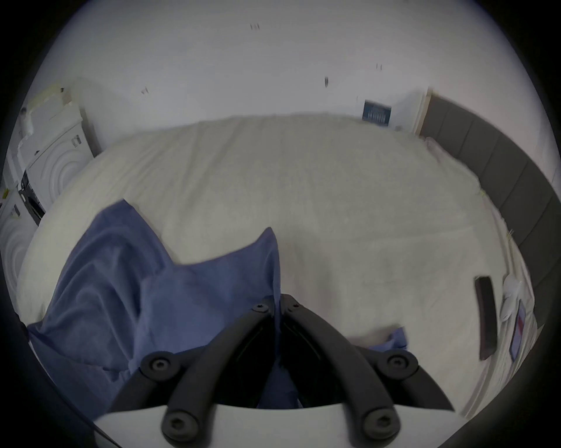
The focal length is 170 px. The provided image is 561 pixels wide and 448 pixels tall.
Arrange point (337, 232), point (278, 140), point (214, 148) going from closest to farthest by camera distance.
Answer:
1. point (337, 232)
2. point (214, 148)
3. point (278, 140)

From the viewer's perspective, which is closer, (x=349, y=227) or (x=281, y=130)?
(x=349, y=227)

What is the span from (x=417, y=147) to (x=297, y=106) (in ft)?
1.93

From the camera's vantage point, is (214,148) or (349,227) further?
(214,148)

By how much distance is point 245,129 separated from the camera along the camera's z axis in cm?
48.4

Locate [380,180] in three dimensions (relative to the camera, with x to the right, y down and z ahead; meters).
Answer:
(0.203, -0.089, 0.292)

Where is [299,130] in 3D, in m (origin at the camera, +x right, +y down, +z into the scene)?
(0.061, -0.297, 0.472)

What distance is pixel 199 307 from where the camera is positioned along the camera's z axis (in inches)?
5.44

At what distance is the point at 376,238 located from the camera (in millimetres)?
203

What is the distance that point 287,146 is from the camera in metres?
0.38

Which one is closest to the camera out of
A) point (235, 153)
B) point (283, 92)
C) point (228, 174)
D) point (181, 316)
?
point (181, 316)

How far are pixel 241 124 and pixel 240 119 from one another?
4.13 inches

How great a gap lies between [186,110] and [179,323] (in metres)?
0.97

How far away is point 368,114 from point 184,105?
986mm

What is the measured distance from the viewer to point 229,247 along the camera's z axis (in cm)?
19.1

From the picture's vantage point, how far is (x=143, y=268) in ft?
0.52

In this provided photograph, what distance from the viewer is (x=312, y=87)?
0.61m

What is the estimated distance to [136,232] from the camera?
7.31 inches

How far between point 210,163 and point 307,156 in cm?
21.2

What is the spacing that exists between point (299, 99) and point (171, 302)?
897 millimetres

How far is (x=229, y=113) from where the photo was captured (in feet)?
2.29

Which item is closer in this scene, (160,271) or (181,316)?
(181,316)

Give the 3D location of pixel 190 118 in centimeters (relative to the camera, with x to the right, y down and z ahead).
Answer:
(-48.9, -57.1, 69.3)
